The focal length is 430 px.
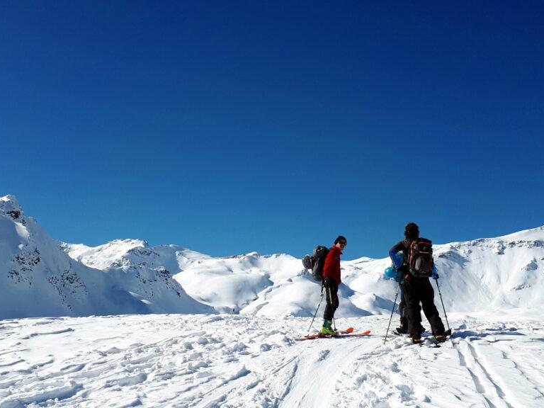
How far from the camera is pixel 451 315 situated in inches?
668

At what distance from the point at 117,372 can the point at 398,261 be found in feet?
17.7

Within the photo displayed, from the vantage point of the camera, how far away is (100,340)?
30.1 feet

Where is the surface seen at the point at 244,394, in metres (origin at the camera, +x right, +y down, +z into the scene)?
(-0.34, 2.32, 5.26)

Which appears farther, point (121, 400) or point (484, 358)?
point (484, 358)

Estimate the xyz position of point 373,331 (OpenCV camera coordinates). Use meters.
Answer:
(2.58, 3.23, 10.79)

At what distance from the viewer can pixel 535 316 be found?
1666 centimetres

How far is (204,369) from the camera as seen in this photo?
6.48 metres

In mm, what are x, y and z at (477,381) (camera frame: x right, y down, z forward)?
(2565, 2221, 5266)

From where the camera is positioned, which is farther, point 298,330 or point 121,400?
point 298,330

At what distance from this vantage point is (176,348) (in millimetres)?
7909

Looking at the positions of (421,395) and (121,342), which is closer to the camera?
(421,395)

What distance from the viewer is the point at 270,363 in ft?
22.3

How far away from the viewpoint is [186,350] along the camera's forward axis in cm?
776

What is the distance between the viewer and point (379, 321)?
45.2ft

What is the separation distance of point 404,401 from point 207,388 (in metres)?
2.44

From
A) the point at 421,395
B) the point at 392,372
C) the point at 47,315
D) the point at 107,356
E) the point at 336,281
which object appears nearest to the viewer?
the point at 421,395

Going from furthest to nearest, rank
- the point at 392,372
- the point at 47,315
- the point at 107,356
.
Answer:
1. the point at 47,315
2. the point at 107,356
3. the point at 392,372

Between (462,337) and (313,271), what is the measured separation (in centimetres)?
352

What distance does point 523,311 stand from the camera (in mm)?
20615

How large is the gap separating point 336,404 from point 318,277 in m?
5.59

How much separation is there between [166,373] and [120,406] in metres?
1.37

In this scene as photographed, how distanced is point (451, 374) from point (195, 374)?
351 cm
